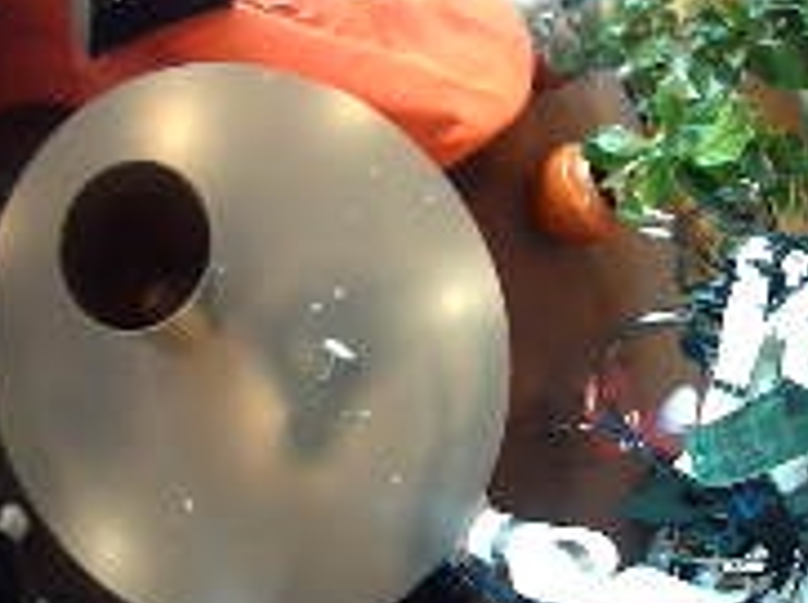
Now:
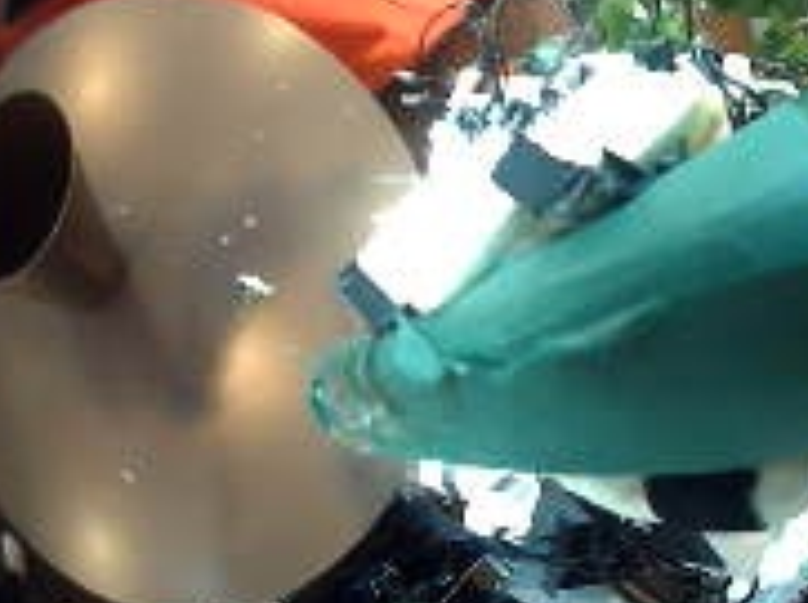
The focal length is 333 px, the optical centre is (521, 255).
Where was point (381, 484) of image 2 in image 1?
[434, 549]
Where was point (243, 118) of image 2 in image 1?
[338, 199]
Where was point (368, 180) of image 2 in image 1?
[446, 264]
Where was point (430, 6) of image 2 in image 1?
[498, 94]
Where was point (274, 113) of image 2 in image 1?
[366, 197]
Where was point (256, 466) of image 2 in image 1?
[319, 516]
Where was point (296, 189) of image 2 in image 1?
[383, 268]
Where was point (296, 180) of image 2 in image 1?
[384, 259]
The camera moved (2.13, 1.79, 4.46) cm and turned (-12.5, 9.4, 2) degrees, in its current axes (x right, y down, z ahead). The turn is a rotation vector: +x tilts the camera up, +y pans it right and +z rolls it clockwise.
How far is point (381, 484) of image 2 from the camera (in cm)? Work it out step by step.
In image 1: (434, 549)
Lens distortion: too large to triangulate
Estimated depth ≈ 44.2 cm
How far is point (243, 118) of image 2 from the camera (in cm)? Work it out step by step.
In image 1: (338, 199)
Lens distortion: too large to triangulate
Estimated depth ≈ 37.1 cm
